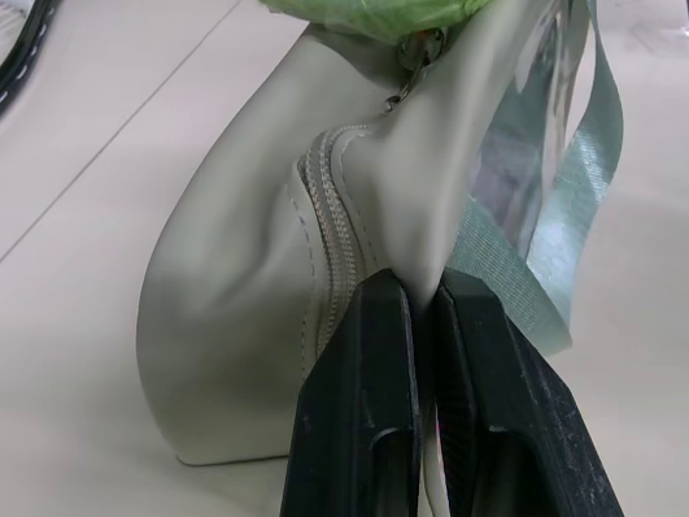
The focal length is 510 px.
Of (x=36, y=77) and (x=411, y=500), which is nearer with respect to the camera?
(x=411, y=500)

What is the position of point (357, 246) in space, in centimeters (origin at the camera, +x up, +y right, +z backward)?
(0.2, 0.3, -10.3)

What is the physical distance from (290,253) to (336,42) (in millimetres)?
66

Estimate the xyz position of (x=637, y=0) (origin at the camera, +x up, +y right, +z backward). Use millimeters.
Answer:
(230, 261, -433)

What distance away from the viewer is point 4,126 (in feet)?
1.160

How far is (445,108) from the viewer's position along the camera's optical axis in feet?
0.329

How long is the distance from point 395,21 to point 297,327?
0.246ft

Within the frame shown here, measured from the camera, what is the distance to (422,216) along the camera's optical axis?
3.46 inches

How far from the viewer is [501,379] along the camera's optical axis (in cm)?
6.4

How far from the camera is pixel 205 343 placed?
11.9 centimetres

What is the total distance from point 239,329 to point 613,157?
18.7 cm

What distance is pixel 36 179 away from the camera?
32.0 cm

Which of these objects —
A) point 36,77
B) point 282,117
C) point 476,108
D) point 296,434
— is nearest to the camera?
point 296,434

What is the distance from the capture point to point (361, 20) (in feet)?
0.404

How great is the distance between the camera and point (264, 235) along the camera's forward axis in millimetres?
113

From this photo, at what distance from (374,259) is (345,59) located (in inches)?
2.67

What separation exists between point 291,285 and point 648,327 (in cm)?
20.4

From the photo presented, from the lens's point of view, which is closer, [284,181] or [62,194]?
[284,181]

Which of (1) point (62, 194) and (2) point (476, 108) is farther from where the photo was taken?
(1) point (62, 194)

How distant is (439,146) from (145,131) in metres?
0.298

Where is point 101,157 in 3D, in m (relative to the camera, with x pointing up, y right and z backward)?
(0.064, -0.154, -0.330)

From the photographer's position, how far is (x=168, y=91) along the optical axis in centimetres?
37.1

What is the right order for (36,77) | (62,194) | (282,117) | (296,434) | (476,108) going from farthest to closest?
(36,77) > (62,194) > (282,117) > (476,108) > (296,434)
